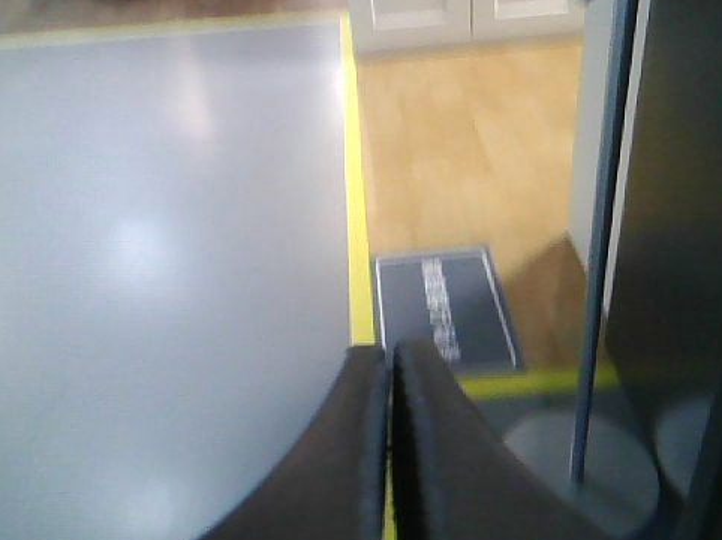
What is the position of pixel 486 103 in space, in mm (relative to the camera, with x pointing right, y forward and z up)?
(408, 2375, 547)

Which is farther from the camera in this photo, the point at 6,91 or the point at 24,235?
the point at 6,91

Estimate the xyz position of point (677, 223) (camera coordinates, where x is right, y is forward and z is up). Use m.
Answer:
(0.454, 1.044, 0.067)

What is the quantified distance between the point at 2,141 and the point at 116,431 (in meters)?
1.50

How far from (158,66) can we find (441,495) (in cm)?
304.9

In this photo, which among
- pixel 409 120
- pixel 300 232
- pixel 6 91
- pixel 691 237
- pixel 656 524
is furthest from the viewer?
pixel 6 91

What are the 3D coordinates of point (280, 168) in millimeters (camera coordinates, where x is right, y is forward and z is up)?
(-242, 2187, 304)

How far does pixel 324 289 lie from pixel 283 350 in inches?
7.98

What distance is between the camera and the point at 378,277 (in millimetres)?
1768

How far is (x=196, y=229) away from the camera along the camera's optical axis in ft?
6.56

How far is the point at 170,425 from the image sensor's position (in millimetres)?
1495

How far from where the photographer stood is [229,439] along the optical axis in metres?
1.45

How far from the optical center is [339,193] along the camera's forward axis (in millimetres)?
2041

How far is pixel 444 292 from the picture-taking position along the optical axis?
1.70 m

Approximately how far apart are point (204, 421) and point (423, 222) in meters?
0.76

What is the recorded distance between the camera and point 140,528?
52.34 inches

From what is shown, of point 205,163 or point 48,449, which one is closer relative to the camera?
point 48,449

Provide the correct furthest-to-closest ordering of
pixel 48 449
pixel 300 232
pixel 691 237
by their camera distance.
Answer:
pixel 300 232, pixel 48 449, pixel 691 237

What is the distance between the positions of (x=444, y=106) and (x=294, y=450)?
2392 millimetres

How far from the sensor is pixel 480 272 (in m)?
1.74

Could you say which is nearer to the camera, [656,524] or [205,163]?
[656,524]

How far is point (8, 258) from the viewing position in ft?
6.61

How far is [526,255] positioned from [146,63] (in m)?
1.89
